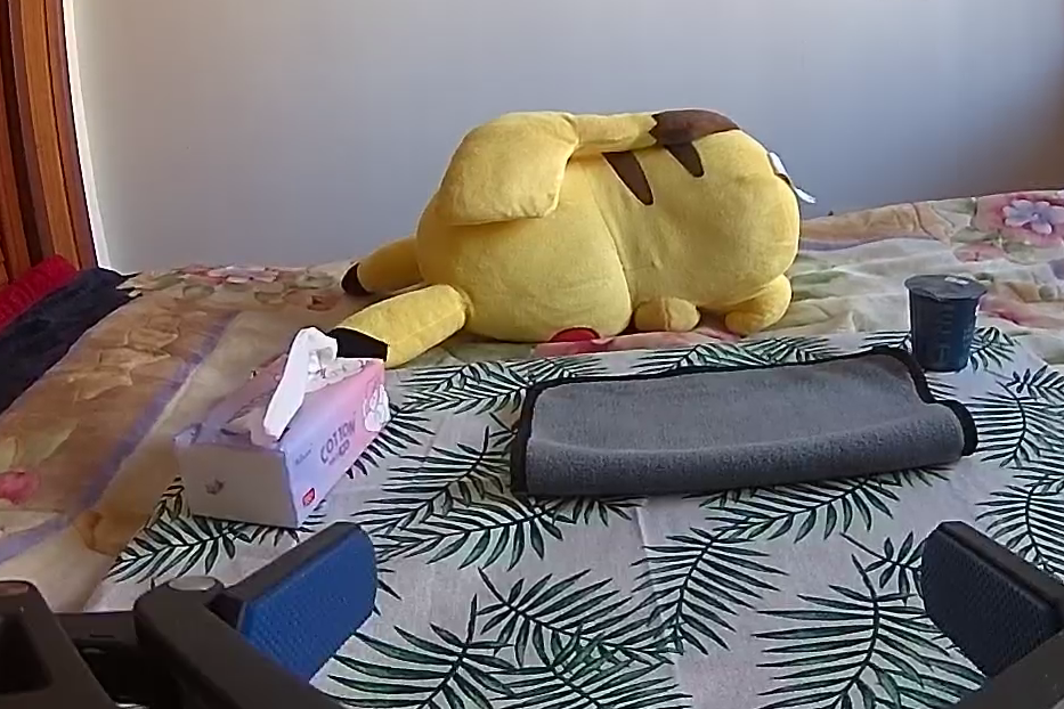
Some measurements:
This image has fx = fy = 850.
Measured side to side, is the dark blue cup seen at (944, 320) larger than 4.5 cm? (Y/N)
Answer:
Y
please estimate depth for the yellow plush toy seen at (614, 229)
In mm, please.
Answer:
That's 821 mm.
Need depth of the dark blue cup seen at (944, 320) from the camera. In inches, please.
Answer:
It's roughly 25.8 in from the lens.
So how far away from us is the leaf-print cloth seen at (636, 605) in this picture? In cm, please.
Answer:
Looks like 40.4 cm.
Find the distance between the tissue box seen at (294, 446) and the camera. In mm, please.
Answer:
469 mm from the camera.
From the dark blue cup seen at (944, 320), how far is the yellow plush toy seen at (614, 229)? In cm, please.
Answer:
roughly 33.1 cm
